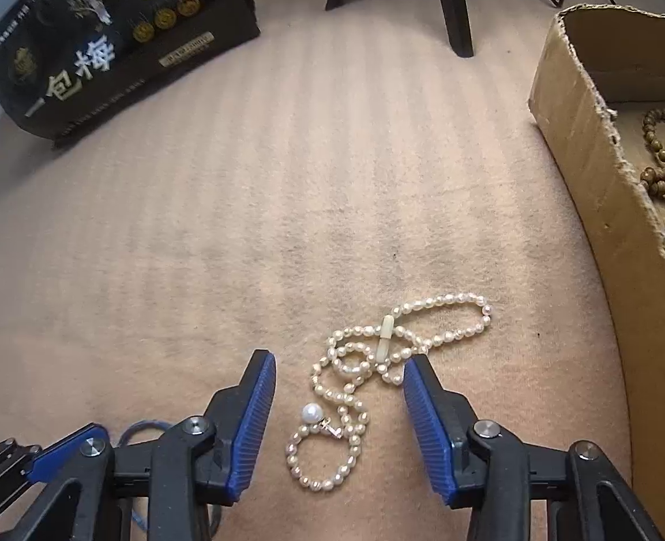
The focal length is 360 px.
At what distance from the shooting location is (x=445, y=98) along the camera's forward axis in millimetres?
171

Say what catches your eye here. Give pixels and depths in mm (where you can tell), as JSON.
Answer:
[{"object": "cardboard box", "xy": [614, 223], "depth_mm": 92}, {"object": "black printed bag", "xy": [118, 15], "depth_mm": 179}, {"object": "pearl necklace", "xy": [378, 362]}]

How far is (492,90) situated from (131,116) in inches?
10.56

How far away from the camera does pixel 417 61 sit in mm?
185

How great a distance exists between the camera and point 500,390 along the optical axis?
121 millimetres

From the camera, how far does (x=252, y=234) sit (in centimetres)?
17.1

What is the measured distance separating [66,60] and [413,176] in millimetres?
285

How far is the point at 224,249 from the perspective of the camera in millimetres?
172

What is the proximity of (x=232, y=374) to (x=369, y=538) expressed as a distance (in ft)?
0.31

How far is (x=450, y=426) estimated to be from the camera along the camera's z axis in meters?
0.07

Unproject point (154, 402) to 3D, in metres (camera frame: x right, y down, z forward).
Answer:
(-0.090, 0.067, 0.156)

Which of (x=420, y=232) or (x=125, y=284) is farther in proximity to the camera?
(x=125, y=284)

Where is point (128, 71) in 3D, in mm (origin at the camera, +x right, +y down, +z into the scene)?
(-163, -158, 216)

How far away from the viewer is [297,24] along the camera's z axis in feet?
0.74

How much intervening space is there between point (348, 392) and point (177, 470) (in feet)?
0.28

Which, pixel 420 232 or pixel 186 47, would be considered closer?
pixel 420 232

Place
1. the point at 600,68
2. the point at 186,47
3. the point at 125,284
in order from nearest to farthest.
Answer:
1. the point at 600,68
2. the point at 125,284
3. the point at 186,47

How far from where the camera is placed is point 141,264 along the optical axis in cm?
18.4
